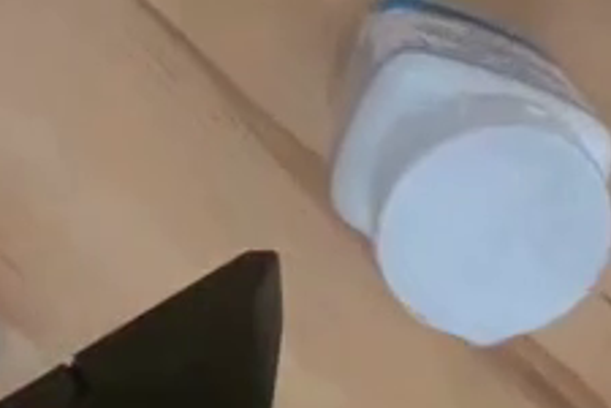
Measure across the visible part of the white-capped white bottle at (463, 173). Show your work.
True size ≈ 4.9 cm
Endpoints: (332, 153), (608, 196)
Size in the image = √((608 − 332)² + (196 − 153)²) = 279 px
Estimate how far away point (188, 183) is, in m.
0.22
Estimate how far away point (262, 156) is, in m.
0.22
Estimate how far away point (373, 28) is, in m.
0.20
